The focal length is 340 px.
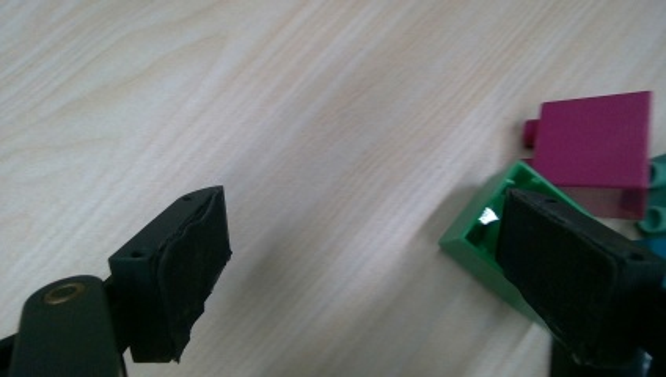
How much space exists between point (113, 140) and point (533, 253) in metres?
0.139

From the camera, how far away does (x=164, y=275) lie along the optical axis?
64 mm

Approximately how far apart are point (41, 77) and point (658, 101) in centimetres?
24.4

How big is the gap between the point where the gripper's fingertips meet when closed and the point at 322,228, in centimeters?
1.6

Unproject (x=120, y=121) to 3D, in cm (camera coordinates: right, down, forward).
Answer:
(-8.0, -2.5, 12.7)

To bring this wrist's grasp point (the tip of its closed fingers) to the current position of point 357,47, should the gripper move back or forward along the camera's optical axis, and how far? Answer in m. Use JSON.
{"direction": "forward", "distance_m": 0.024}

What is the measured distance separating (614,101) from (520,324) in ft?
0.257

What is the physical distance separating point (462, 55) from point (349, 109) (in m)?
0.053

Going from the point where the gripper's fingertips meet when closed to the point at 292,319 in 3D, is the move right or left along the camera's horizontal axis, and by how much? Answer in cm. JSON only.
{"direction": "left", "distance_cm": 2.3}

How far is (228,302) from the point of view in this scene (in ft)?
0.371

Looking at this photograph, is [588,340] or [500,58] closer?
[588,340]

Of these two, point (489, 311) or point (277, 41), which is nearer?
point (489, 311)

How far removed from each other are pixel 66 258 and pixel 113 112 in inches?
2.15

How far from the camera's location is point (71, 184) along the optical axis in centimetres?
12.0

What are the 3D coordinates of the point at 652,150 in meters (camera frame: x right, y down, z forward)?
(0.125, -0.015, 0.132)

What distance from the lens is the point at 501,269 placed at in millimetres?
90

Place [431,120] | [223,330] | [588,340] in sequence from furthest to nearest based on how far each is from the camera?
[431,120]
[223,330]
[588,340]

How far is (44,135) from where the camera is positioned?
124 millimetres

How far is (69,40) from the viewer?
13.4 centimetres

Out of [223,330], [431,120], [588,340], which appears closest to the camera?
[588,340]

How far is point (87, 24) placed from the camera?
136 mm

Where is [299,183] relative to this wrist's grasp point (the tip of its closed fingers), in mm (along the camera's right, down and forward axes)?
(-22, -10, 10)

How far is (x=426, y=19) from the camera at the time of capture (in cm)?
14.3

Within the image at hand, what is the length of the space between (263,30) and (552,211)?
0.121m

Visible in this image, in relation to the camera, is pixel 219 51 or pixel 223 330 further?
pixel 219 51

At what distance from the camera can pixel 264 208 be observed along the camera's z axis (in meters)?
0.121

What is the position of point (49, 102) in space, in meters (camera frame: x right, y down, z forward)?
(-0.107, -0.032, 0.127)
